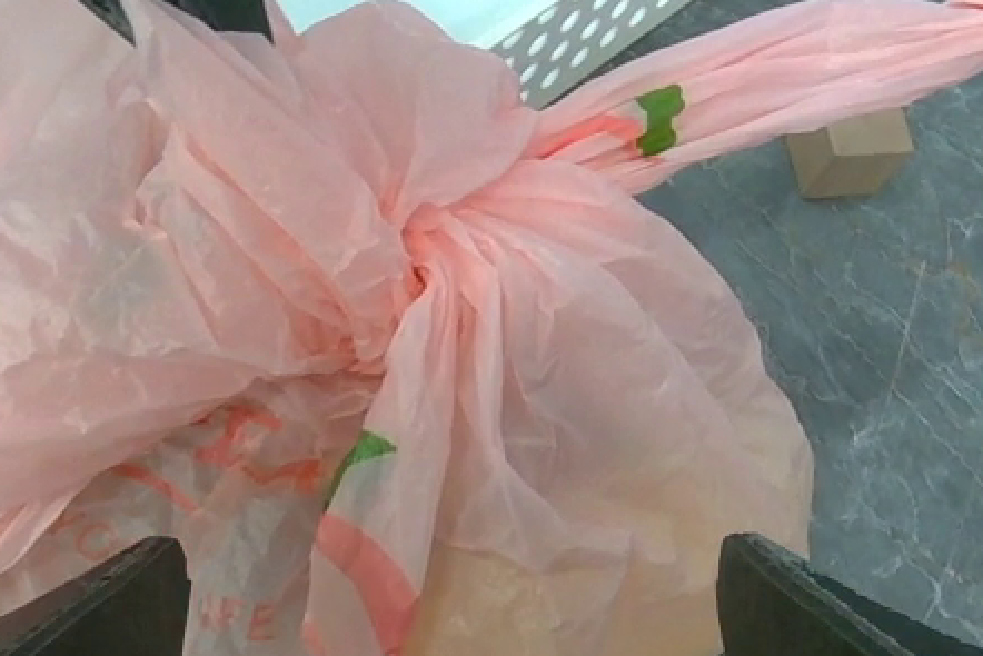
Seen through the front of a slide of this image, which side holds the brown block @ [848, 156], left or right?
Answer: Right
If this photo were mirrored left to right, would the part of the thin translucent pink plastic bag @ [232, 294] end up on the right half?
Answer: Yes
